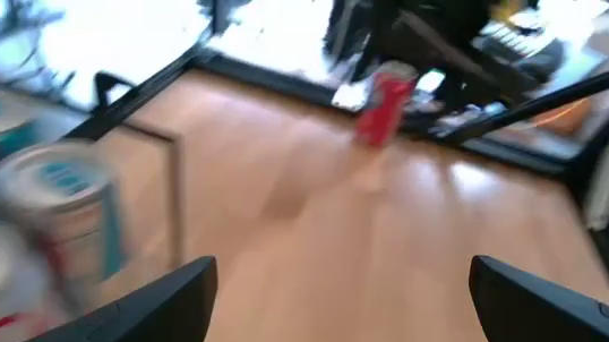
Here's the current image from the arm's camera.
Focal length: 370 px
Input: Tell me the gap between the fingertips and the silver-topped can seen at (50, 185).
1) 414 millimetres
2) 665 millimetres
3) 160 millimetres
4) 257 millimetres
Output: 3
